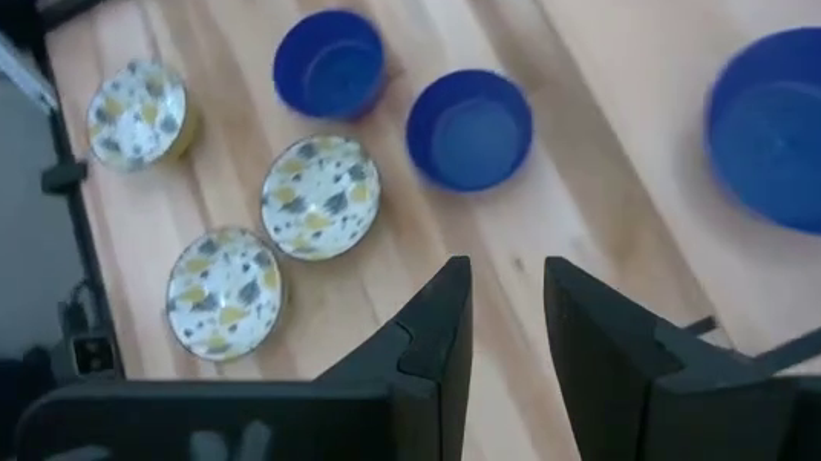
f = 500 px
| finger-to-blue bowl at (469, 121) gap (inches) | 16.3 |
